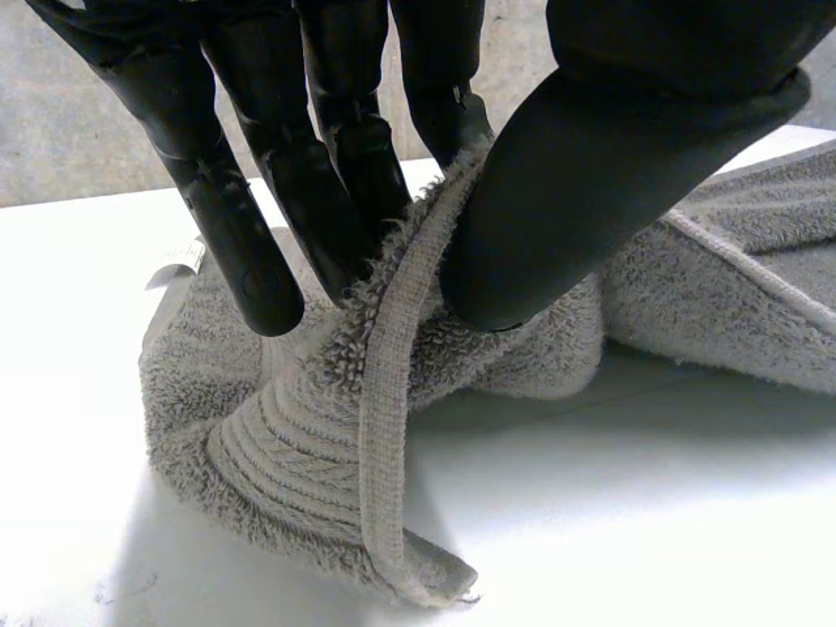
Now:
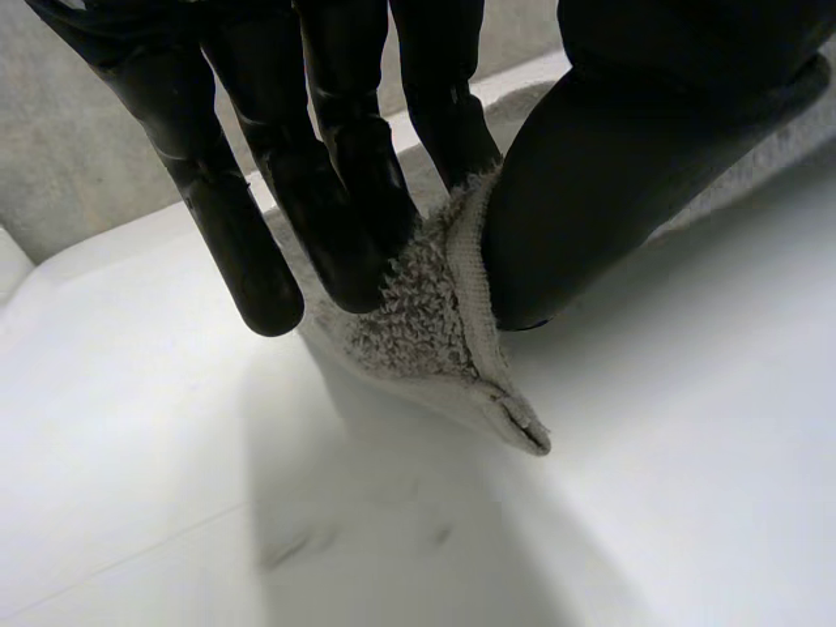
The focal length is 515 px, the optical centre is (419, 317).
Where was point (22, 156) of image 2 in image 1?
out of view
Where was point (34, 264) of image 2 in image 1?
out of view
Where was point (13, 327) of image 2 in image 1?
out of view
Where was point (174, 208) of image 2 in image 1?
[92, 201]
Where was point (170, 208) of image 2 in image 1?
[88, 200]
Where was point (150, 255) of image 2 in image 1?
[40, 246]
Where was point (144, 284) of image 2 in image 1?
[15, 276]
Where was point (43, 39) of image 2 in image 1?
out of view
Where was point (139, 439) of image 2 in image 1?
out of view
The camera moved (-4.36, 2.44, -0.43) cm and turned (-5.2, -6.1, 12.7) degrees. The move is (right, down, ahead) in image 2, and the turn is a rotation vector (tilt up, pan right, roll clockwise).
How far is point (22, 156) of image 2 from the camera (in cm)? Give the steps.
Same point in image 1: out of view, so can't triangulate
Depth by eye ≈ 56.9 cm
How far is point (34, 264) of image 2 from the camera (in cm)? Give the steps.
Same point in image 1: out of view, so can't triangulate
Depth by eye ≈ 60.8 cm
